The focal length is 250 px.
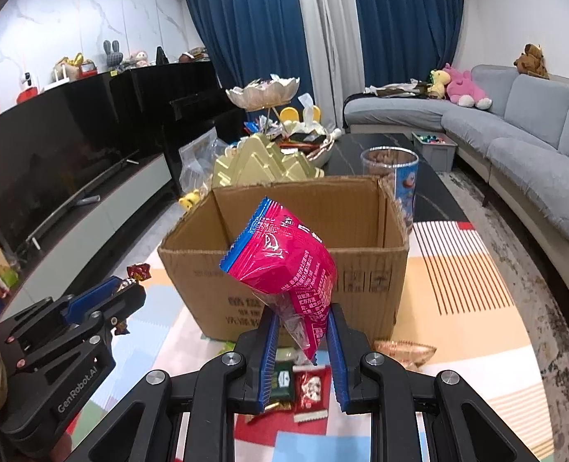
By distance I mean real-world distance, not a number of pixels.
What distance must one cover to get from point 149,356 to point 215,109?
2205 mm

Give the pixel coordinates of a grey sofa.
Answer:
[546,144]

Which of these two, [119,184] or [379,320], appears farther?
[119,184]

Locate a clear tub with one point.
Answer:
(393, 177)

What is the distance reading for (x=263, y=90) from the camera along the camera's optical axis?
53.7cm

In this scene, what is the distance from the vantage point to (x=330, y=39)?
195.6 centimetres

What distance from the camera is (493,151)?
848mm

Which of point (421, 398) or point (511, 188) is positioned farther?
point (511, 188)

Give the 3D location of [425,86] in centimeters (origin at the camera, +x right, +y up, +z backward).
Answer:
(123.6, 132.3, -175.8)

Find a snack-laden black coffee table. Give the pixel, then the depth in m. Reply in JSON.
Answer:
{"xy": [346, 154], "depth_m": 0.808}

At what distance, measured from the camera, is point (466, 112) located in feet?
4.27

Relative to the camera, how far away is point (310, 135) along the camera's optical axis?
23.26 inches

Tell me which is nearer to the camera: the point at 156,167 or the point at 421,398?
the point at 421,398

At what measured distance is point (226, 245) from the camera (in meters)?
0.38

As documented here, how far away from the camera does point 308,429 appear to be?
0.648ft

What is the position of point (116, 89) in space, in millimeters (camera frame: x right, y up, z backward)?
(-1245, 1043, -1350)

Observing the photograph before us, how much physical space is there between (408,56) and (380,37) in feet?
1.12

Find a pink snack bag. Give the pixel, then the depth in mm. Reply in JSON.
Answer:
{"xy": [286, 263], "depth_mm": 98}

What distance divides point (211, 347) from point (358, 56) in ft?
8.93

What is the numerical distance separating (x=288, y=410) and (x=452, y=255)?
1.121ft

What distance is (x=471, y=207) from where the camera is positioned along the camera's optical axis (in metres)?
1.09
